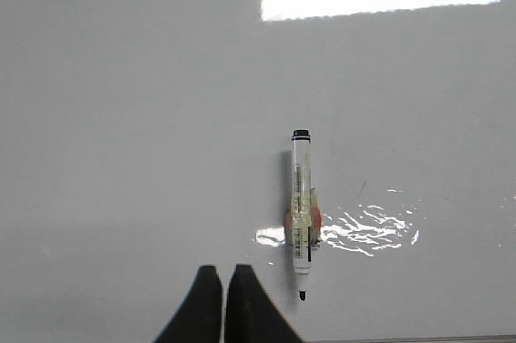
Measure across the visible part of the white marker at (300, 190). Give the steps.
True size ≈ 13.6 cm
Edges: (299, 130), (303, 300)
Size in pixels = √((303 - 299)² + (300 - 130)²) = 170 px
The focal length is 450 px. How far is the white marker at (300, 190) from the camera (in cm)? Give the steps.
Distance from the camera = focal length × true size / size in pixels = 450 × 13.6 / 170 = 36.0 cm
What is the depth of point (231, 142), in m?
0.390
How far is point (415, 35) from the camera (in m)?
0.404
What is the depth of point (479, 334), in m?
0.373
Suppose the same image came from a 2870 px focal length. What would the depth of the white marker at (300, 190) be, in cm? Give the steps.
Distance from the camera = focal length × true size / size in pixels = 2870 × 13.6 / 170 = 229.6 cm
